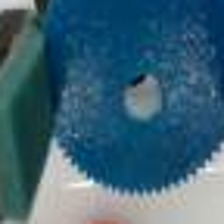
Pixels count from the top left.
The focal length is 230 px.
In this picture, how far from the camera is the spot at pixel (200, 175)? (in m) ~0.338 m
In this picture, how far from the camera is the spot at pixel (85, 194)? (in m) ~0.367 m
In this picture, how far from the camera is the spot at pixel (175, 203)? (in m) ~0.358 m
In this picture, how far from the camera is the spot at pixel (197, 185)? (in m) ~0.345 m
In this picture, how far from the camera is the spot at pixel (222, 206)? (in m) ~0.356 m
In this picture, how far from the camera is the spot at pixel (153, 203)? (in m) ~0.358 m
